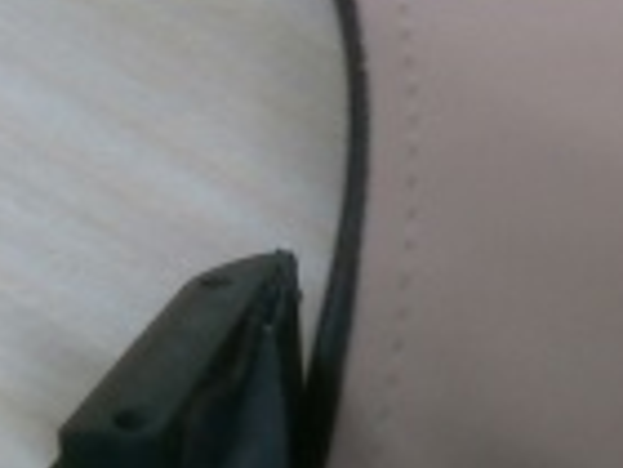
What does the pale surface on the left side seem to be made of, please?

It seems to be made of light wood or a wood-effect laminate.

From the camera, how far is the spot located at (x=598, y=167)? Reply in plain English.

In this image, the depth of the spot located at (x=598, y=167) is roughly 3.4 inches.

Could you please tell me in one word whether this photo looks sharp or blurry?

Blurry

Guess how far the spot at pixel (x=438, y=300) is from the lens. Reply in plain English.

Along the camera's viewing axis, the spot at pixel (x=438, y=300) is 4.1 inches out.

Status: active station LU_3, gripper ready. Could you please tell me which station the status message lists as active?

The status message lists LU_3 as the active station.

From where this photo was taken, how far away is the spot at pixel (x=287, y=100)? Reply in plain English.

Seen from the camera, the spot at pixel (x=287, y=100) lies at a depth of 4.9 inches.

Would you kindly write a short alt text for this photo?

A dark gripper tip beside the black curved edge of a pinkish item with a line of small dots, on a pale surface.

